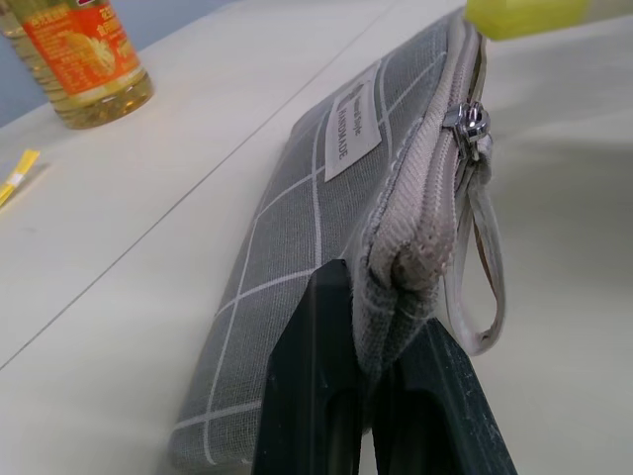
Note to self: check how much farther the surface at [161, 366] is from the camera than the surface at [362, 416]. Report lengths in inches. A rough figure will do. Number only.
4
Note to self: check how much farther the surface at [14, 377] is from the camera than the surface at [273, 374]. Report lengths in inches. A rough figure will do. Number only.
4
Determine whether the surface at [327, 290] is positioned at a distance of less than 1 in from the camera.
No.
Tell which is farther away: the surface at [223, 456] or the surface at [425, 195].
surface at [223, 456]
